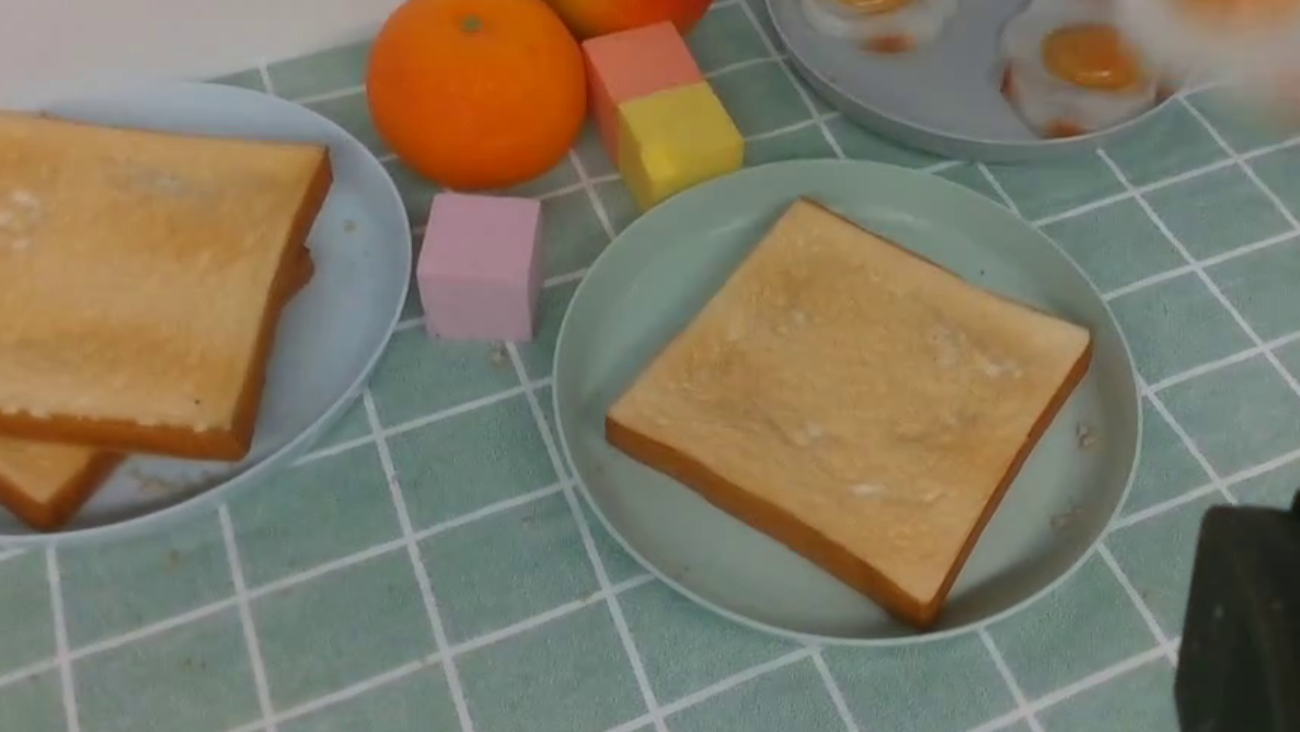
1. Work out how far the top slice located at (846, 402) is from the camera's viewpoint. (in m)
roughly 0.407 meters
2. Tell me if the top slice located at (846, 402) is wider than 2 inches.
yes
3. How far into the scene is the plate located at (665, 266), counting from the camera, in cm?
roughly 47.8 centimeters
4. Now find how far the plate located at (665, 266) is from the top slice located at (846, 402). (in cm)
roughly 10.1 centimeters
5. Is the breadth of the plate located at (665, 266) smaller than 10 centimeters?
no
